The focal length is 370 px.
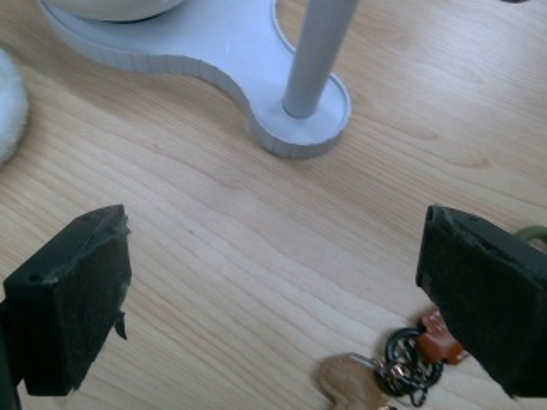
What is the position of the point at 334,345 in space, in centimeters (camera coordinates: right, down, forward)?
(2.9, 6.8, 18.2)

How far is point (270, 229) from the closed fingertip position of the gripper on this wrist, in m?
0.09

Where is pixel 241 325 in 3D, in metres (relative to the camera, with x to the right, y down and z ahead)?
(-0.016, 0.059, 0.180)

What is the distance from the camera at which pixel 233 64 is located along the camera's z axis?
0.22m

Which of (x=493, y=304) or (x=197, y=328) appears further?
(x=197, y=328)

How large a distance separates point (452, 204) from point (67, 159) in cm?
21.9

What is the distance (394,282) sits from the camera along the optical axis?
198 mm

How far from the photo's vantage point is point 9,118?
180 mm

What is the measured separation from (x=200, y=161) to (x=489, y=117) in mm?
184

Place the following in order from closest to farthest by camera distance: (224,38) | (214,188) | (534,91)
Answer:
(214,188) < (224,38) < (534,91)

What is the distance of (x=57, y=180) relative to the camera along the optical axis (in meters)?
0.19

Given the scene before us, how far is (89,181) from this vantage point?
19.6 centimetres

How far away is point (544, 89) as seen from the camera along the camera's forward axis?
0.26 meters

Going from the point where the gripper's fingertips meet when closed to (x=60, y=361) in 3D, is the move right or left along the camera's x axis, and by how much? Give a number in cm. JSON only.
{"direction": "left", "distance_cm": 3.7}

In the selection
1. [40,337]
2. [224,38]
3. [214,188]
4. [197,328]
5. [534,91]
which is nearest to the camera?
[40,337]

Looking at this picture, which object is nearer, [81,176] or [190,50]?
[81,176]

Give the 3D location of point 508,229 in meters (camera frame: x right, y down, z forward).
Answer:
(0.131, 0.014, 0.218)

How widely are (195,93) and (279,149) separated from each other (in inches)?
2.54

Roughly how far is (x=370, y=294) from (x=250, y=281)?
2.42 inches

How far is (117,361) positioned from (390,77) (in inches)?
9.04

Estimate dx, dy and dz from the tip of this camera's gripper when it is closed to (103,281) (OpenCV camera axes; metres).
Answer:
(-0.036, 0.010, -0.037)

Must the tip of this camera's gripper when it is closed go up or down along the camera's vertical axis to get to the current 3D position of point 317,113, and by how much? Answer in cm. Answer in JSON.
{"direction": "up", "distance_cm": 5.9}

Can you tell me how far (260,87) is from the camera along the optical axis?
0.22m

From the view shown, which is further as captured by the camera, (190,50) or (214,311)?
(190,50)

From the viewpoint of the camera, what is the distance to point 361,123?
0.23 metres

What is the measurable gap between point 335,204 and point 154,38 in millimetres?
147

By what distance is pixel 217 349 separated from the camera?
17.5 cm
